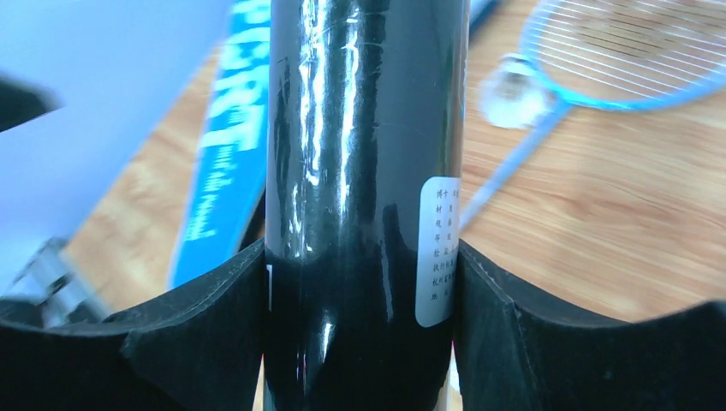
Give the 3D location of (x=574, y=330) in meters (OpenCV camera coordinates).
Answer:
(0.033, 0.019, 0.056)

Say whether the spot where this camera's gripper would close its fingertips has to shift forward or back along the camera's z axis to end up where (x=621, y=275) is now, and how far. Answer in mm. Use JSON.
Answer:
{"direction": "forward", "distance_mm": 142}

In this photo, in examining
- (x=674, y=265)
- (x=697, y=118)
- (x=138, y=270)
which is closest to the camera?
(x=674, y=265)

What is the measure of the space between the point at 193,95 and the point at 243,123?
0.657 feet

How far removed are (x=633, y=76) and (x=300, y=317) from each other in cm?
40.7

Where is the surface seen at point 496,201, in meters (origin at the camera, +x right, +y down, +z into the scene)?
(0.135, -0.002, 0.359)

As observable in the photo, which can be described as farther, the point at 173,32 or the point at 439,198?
the point at 173,32

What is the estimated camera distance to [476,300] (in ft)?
0.340

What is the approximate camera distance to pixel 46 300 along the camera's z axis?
58.4 centimetres

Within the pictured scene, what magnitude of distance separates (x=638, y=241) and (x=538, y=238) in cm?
7.4

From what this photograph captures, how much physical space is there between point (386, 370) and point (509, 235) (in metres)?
0.276

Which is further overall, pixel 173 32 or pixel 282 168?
pixel 173 32

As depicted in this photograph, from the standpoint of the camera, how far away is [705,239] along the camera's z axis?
280 mm

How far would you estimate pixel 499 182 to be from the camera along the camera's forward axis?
0.365 meters

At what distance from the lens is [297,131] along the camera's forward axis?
0.329 feet

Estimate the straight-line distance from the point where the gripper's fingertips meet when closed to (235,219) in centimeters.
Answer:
35.2

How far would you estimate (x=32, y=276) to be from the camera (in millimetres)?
631

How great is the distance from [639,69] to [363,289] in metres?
0.403

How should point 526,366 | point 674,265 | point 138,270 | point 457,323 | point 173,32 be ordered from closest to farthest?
1. point 526,366
2. point 457,323
3. point 674,265
4. point 138,270
5. point 173,32

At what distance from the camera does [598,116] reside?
1.161 ft

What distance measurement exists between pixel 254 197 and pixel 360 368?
0.401 meters

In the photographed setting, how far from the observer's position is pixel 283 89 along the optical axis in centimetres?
10.4

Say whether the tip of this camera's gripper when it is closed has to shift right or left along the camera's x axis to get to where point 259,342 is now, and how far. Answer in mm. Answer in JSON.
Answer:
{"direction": "left", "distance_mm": 28}

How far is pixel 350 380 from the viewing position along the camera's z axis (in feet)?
0.317

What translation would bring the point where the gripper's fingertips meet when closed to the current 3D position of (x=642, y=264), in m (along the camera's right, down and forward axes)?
(0.231, 0.030, 0.140)

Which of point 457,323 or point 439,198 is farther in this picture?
point 457,323

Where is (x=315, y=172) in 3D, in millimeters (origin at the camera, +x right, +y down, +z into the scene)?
(-12, -8, 98)
